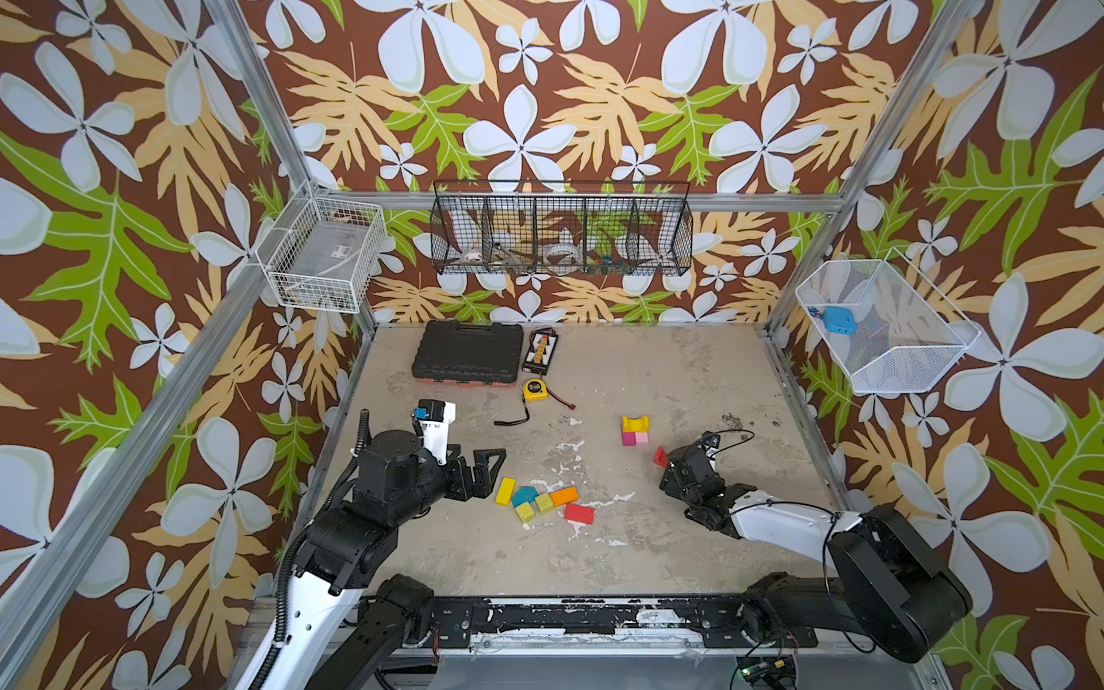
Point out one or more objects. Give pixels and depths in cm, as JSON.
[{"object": "red flat block", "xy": [572, 513], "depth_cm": 88.8}, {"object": "orange block", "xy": [570, 494], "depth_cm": 90.6}, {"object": "yellow tape measure", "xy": [536, 390], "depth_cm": 105.5}, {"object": "teal block", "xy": [524, 494], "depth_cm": 88.2}, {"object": "black base rail", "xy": [704, 623], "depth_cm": 75.3}, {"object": "black tool case", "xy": [464, 358], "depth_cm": 110.1}]
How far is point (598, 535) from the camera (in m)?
0.860
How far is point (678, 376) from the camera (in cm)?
111.7
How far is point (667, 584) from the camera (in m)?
0.805
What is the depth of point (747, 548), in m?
0.842
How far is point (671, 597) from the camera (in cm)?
78.9
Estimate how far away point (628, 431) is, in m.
0.983
